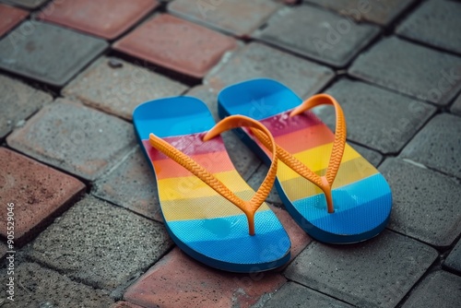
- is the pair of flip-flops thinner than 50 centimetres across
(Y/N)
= Y.
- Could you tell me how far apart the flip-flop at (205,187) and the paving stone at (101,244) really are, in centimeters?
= 12.1
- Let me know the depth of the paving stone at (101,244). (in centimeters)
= 105.1
